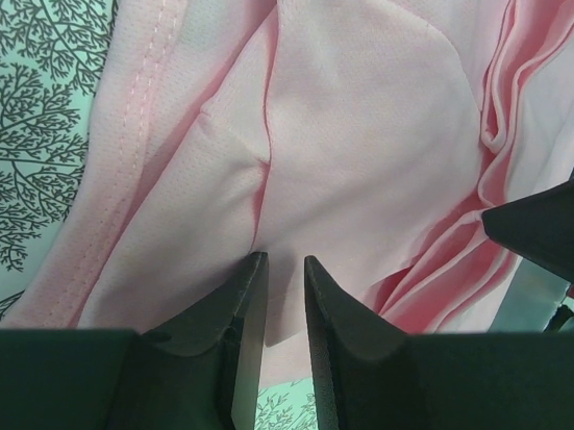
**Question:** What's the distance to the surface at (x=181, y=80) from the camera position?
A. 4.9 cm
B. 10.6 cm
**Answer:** B.

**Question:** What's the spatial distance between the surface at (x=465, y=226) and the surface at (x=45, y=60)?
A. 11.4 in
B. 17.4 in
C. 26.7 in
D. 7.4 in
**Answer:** D.

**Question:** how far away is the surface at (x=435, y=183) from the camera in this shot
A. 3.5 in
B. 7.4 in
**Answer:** B.

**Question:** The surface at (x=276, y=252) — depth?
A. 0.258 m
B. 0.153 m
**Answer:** B.

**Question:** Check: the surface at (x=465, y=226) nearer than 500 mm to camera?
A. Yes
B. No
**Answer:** A.

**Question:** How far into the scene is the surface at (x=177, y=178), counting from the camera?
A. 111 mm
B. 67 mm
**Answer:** A.

